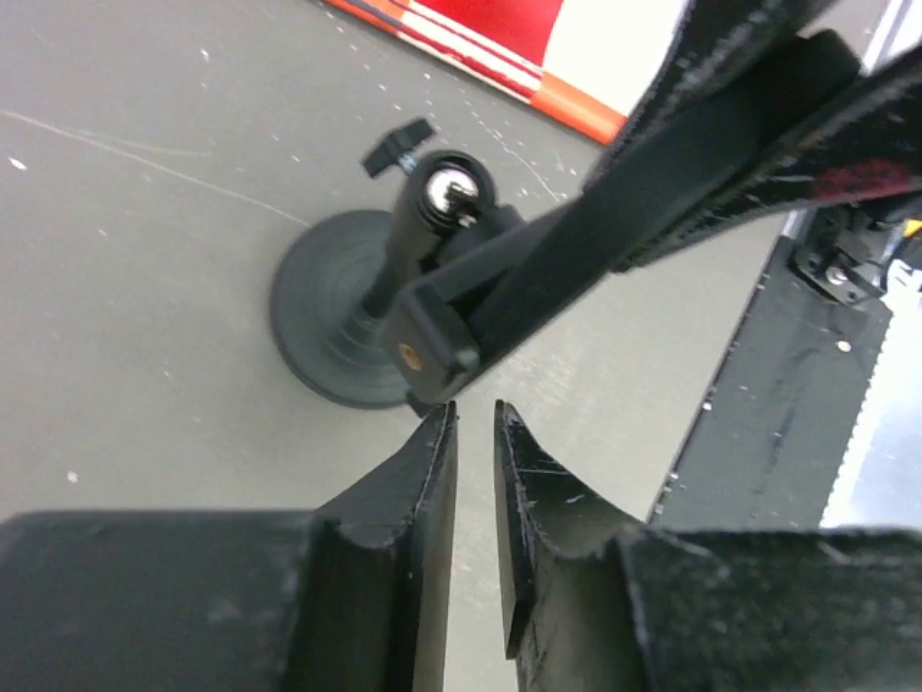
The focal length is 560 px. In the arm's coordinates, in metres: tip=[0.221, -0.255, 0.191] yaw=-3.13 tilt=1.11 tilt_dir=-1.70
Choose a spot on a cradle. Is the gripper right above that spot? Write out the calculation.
Cradle: at (434, 345)
Spot straight below the gripper: (391, 446)
Offset right in the image ≈ -0.016 m (as if seen from straight overhead; perspective puts the point's pixel right of the landing spot)
Offset up in the image ≈ 0.013 m
Image right, in the arm's axes = (cos(yaw), sin(yaw)) = (cos(-3.13), sin(-3.13)) = (-1.000, -0.012)
Image up, in the arm's axes = (-sin(yaw), cos(yaw)) = (0.012, -1.000)
Move = offset right * image right + offset up * image up = -0.016 * (-1.000, -0.012) + 0.013 * (0.012, -1.000) = (0.016, -0.013) m
Target = tip + move = (0.221, -0.255) + (0.016, -0.013) = (0.237, -0.268) m
Length of the move = sqrt(0.016^2 + (-0.013)^2) = 0.021 m
Lined up (within 0.02 m)? 0.021 >= 0.02, so no
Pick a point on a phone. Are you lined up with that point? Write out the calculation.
Phone: at (576, 245)
Spot straight below the gripper: (391, 446)
Offset right in the image ≈ 0.000 m
Offset up in the image ≈ 0.022 m
Image right, in the arm's axes = (cos(yaw), sin(yaw)) = (cos(-3.13), sin(-3.13)) = (-1.000, -0.012)
Image up, in the arm's axes = (-sin(yaw), cos(yaw)) = (0.012, -1.000)
Move = offset right * image right + offset up * image up = 0.000 * (-1.000, -0.012) + 0.022 * (0.012, -1.000) = (0.000, -0.022) m
Target = tip + move = (0.221, -0.255) + (0.000, -0.022) = (0.221, -0.277) m
Length of the move = sqrt(0.000^2 + (-0.022)^2) = 0.022 m
Lined up (within 0.02 m)? 0.022 >= 0.02, so no
